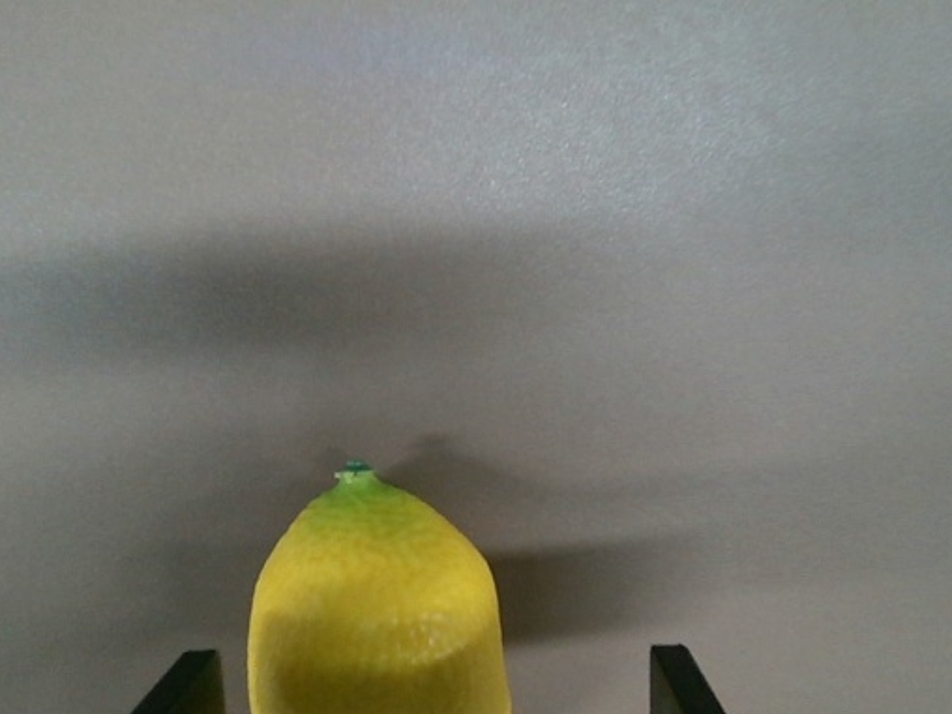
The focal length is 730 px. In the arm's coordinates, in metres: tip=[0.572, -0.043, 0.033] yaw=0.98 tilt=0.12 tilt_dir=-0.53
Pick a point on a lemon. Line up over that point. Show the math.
Lemon: at (379, 698)
Where the gripper would land: (438, 656)
Gap right in the picture ≈ -0.012 m
Gap up in the picture ≈ 0.002 m
Picture right, in the arm's axes = (cos(yaw), sin(yaw)) = (cos(0.98), sin(0.98)) = (0.557, 0.830)
Picture up, in the arm's axes = (-sin(yaw), cos(yaw)) = (-0.830, 0.557)
Move = gap right × picture right + gap up × picture up = -0.012 × (0.557, 0.830) + 0.002 × (-0.830, 0.557) = (-0.008, -0.009) m
Target = tip + move = (0.572, -0.043) + (-0.008, -0.009) = (0.564, -0.052) m
Distance to move = √((-0.008)² + (-0.009)²) = 0.012 m
Already lined up (within 0.02 m)? 0.012 < 0.02, so yes
